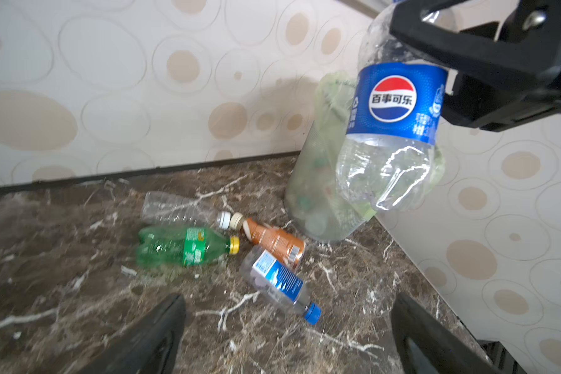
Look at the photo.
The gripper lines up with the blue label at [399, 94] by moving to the right.
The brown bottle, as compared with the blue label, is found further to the left in the image.
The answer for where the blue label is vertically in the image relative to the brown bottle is up.
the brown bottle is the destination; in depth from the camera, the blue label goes farther
